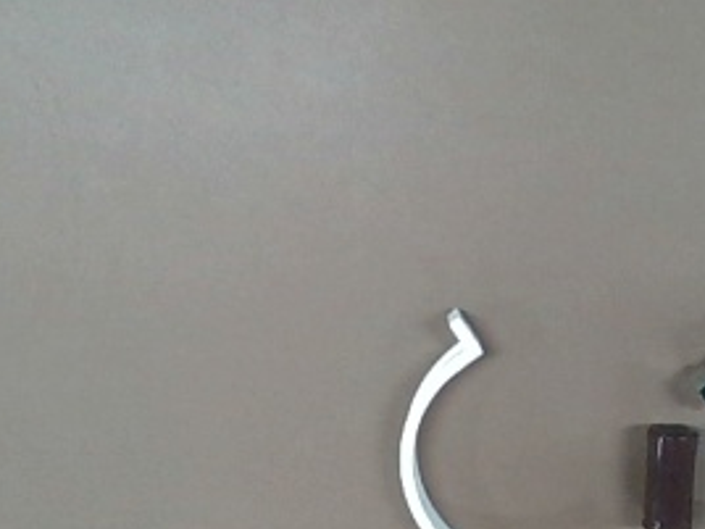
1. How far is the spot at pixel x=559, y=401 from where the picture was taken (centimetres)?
59.8
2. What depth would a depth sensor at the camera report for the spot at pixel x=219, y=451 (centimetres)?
63.3
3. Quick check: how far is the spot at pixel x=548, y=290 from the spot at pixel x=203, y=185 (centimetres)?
21.1
